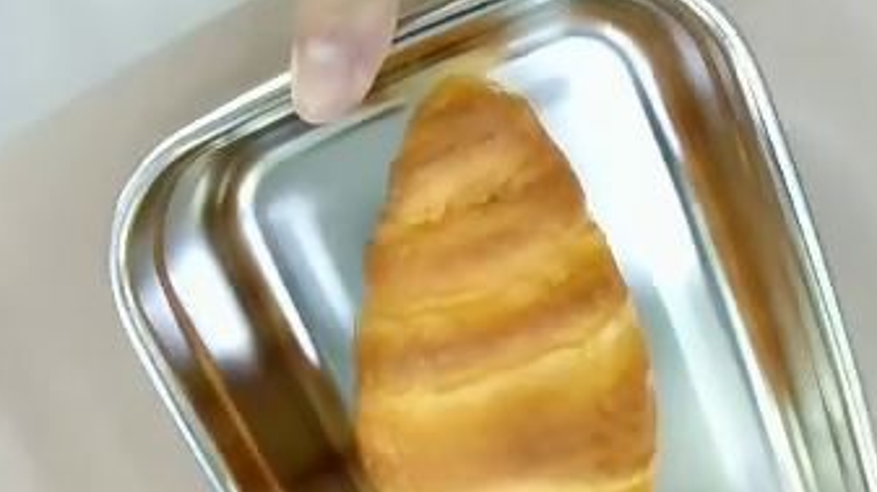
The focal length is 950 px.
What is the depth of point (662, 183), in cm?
21.7
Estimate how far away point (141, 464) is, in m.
0.249
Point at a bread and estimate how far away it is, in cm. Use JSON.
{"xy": [500, 352], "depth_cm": 18.6}
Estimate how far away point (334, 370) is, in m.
0.235
